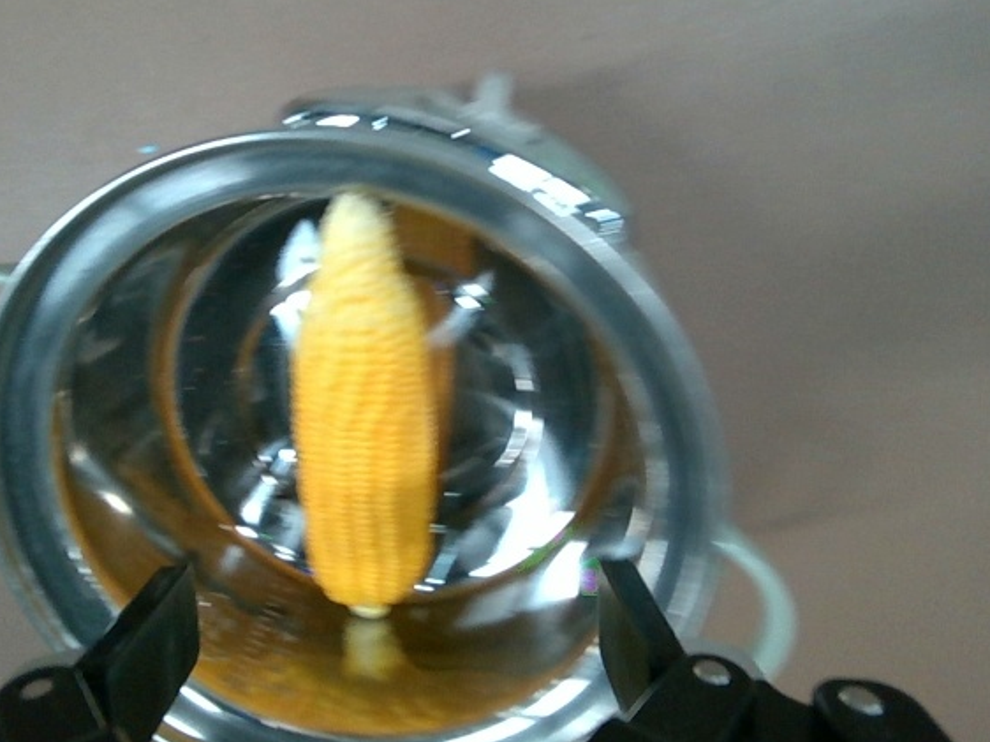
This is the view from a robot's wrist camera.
forward gap from the gripper tips along the approach axis to the round steel pot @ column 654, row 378:
2.1 cm
L/R of the yellow tapered corn cob w.r.t. gripper:
left
lateral correction for the round steel pot:
right: 6.6 cm
wrist image vertical delta from the tool axis to the round steel pot:
up: 4.4 cm
Cam-frame TCP up/down to face the yellow tapered corn cob:
up
the yellow tapered corn cob forward distance from tips along the approach axis:
4.9 cm
